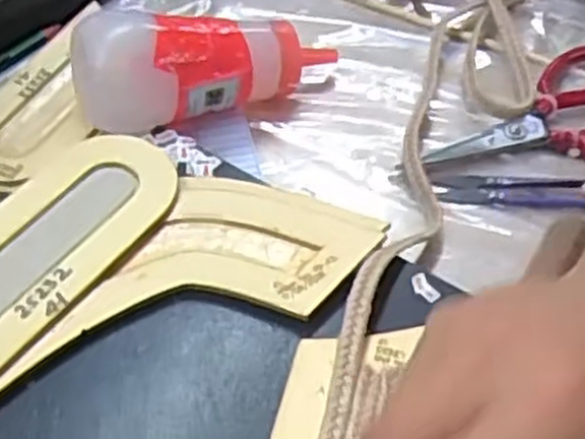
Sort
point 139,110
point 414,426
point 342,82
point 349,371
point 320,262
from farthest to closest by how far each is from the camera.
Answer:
point 342,82 → point 139,110 → point 320,262 → point 349,371 → point 414,426

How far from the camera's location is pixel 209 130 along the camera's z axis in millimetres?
485

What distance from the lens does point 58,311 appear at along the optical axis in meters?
0.37

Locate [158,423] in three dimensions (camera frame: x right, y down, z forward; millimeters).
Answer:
(-59, 90, 354)

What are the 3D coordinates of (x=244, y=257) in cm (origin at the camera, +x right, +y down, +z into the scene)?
(-2.3, 1.9, 39.4)

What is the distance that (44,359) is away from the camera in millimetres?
356

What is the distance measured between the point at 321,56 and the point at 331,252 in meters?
0.17

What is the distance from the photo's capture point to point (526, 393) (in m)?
0.21

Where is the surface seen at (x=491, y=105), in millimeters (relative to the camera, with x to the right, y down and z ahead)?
(120, -69, 491)

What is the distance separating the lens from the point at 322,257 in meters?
0.39

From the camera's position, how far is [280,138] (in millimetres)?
489

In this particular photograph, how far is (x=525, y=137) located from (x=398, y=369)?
0.19 meters

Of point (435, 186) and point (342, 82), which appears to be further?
point (342, 82)

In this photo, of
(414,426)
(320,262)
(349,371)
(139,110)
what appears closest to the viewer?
(414,426)

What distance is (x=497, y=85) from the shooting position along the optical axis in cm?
51.1

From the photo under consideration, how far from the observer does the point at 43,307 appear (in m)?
0.37

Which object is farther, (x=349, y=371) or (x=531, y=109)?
(x=531, y=109)

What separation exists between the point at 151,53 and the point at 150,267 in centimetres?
12.7

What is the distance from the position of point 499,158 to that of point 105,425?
270 mm

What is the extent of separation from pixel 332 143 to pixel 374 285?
0.461ft

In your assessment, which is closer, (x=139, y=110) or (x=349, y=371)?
(x=349, y=371)

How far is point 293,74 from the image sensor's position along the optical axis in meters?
0.49

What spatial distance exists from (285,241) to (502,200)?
13.8 centimetres
